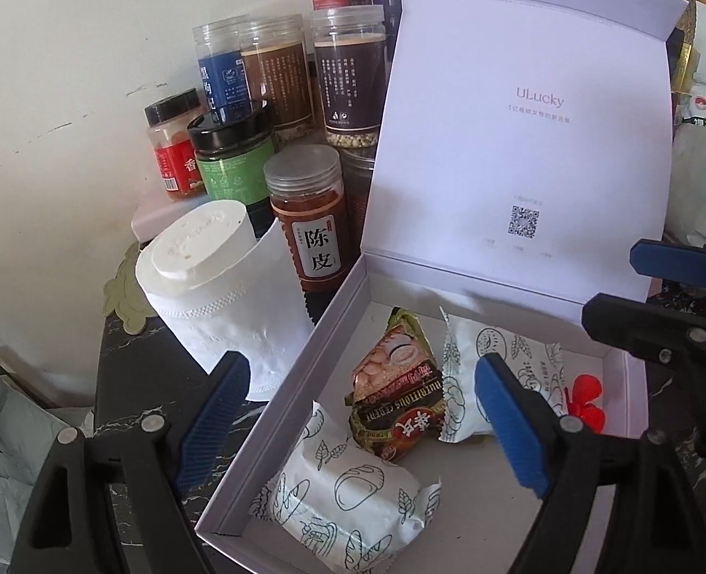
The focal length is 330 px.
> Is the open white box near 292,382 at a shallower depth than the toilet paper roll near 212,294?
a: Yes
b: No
b: No
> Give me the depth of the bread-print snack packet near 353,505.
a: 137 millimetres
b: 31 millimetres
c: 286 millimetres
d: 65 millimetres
a: 137 millimetres
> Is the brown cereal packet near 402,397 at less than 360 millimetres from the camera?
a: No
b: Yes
b: Yes
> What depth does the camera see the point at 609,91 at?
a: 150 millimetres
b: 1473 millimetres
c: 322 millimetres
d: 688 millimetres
a: 150 millimetres
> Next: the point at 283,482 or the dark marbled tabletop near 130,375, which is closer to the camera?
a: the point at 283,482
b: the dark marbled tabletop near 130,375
a: the point at 283,482
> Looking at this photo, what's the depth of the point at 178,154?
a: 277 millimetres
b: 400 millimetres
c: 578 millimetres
a: 277 millimetres
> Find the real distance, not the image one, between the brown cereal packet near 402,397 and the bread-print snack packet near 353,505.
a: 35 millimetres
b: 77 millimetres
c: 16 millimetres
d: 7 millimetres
b: 77 millimetres
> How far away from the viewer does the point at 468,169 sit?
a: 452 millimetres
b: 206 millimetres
b: 206 millimetres
